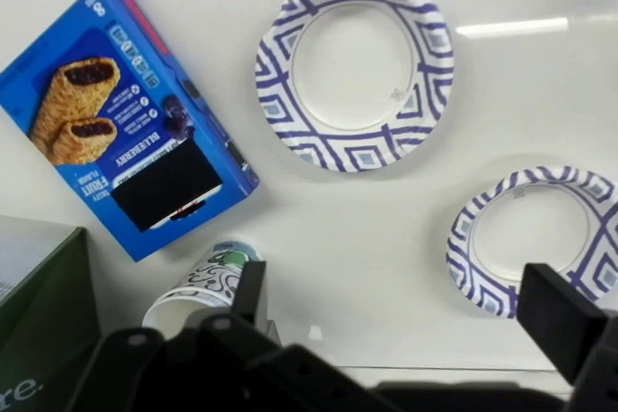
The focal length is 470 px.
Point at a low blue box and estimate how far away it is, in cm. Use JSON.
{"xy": [96, 93], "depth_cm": 38.4}
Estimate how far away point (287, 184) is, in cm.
44.3
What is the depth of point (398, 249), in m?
0.46
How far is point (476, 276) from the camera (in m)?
0.44
